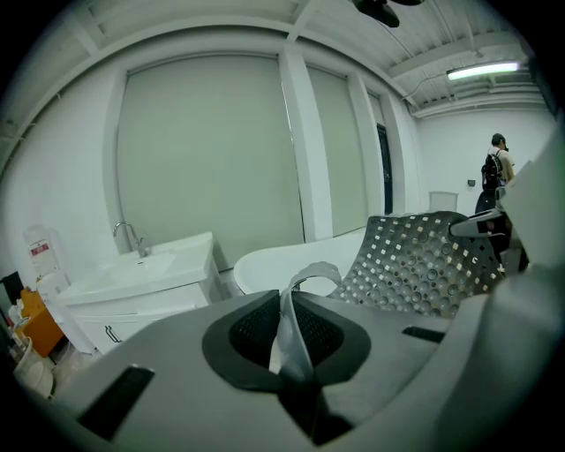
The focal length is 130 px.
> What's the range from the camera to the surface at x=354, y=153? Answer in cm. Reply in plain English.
Approximately 141 centimetres.
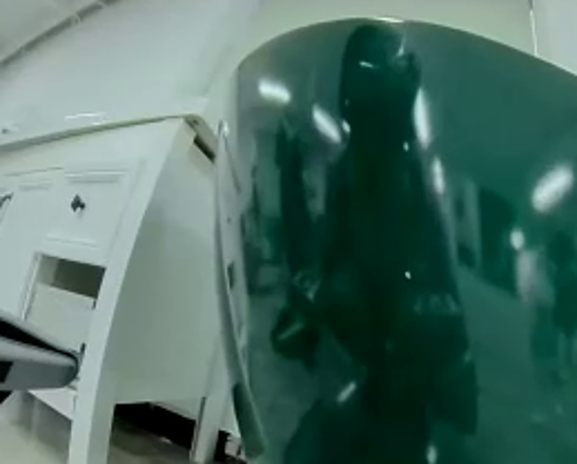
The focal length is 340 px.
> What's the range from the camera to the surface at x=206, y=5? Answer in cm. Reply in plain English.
Approximately 185 centimetres.
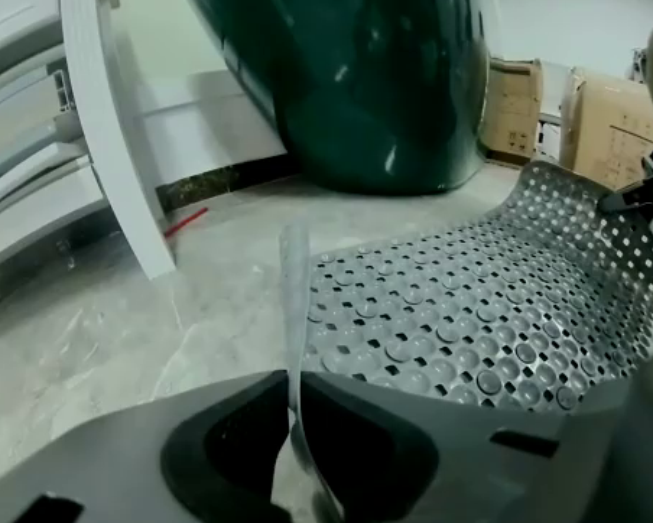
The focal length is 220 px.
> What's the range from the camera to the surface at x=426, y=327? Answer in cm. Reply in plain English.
Approximately 20 centimetres.
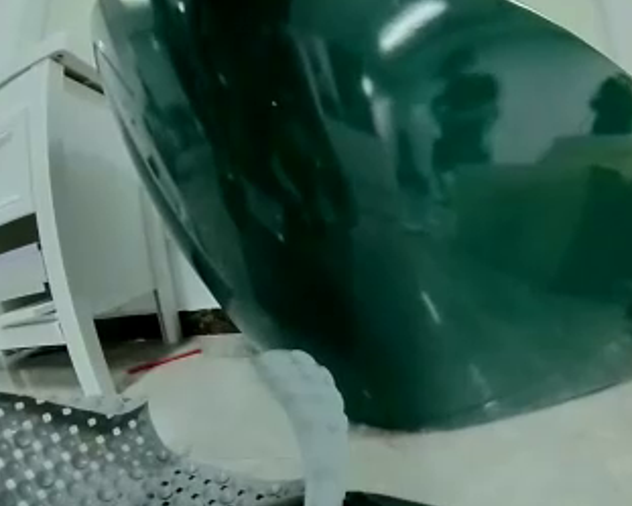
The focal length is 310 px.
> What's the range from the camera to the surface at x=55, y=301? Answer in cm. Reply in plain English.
Approximately 55 centimetres.
